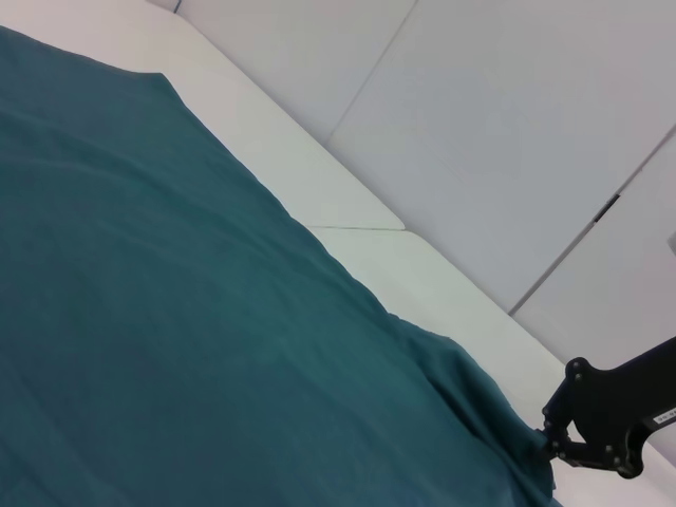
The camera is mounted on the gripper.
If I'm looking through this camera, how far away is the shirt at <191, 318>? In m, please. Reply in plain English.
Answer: Measured from the camera, the shirt at <191, 318> is 0.421 m away.
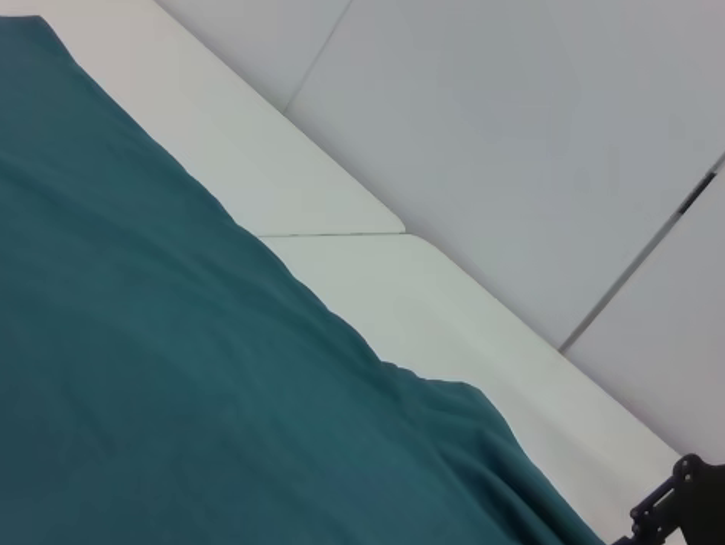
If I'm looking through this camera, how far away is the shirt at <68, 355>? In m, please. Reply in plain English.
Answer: Measured from the camera, the shirt at <68, 355> is 0.418 m away.
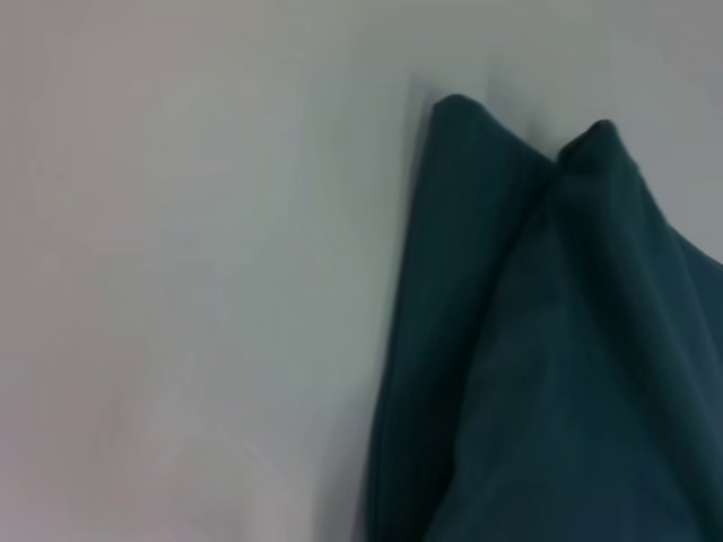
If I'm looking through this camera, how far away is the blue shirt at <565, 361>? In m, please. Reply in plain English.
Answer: Measured from the camera, the blue shirt at <565, 361> is 0.283 m away.
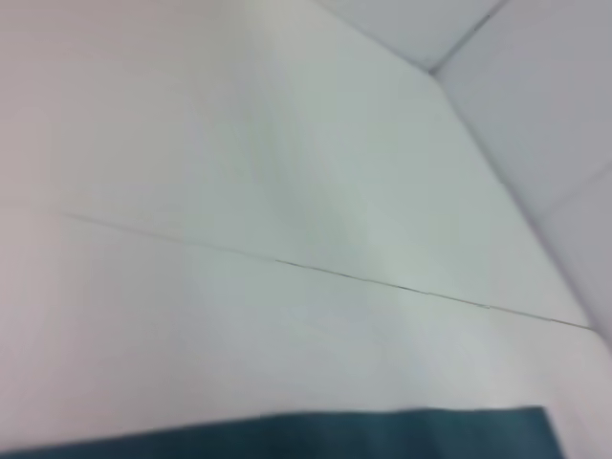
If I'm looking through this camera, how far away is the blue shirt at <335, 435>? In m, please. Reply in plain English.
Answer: Measured from the camera, the blue shirt at <335, 435> is 0.395 m away.
